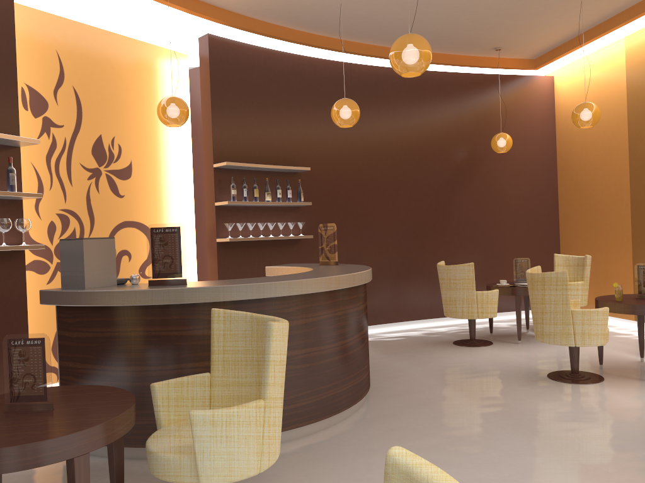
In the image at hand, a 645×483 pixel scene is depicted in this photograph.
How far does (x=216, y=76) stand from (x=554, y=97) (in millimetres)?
5473

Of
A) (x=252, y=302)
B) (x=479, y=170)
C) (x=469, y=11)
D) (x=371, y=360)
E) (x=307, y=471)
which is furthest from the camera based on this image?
(x=479, y=170)

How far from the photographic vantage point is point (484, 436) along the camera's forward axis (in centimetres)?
375

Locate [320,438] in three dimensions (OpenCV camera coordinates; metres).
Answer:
(-0.01, 1.35, 3.84)

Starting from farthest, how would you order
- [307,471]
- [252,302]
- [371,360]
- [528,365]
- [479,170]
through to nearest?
[479,170], [371,360], [528,365], [252,302], [307,471]

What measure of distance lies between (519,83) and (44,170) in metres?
6.89

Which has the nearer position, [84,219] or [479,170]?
[84,219]

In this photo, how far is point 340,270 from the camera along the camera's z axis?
458cm

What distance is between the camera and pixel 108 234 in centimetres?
622

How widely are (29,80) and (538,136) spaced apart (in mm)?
7128

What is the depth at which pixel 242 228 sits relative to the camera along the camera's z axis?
266 inches

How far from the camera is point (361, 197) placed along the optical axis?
7851mm

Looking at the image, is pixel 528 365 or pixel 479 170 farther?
pixel 479 170

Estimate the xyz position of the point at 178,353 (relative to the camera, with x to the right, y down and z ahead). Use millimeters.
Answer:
(-911, 708, 3537)

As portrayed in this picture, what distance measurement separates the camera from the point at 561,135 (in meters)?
8.76

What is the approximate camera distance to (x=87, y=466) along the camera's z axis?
7.05ft

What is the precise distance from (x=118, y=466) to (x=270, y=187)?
4.70m

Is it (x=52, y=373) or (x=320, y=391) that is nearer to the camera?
(x=320, y=391)

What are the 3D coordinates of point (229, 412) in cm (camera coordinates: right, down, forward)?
(-39, 72, 234)

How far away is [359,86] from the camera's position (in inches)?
309

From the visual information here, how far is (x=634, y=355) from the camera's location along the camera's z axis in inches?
233

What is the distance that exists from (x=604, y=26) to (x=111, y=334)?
6962mm

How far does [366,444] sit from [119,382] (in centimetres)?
165
